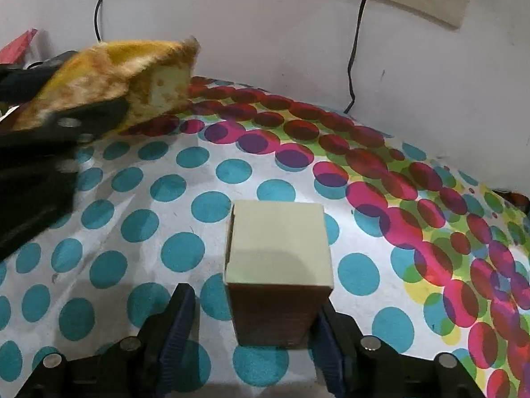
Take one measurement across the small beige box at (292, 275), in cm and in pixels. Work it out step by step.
Real size ≈ 2.8 cm
Endpoints: (224, 273), (333, 277)
Apparent size = √((333 − 224)² + (277 − 273)²) = 109 px
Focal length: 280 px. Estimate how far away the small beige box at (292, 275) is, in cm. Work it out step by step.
Depth = focal length × real size ÷ apparent size = 280 × 2.8 ÷ 109 = 7.2 cm
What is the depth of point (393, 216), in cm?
15.9
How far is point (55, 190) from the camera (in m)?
0.067
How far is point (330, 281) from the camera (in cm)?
6.7
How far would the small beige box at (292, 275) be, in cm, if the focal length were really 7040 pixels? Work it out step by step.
Depth = focal length × real size ÷ apparent size = 7040 × 2.8 ÷ 109 = 180.8 cm
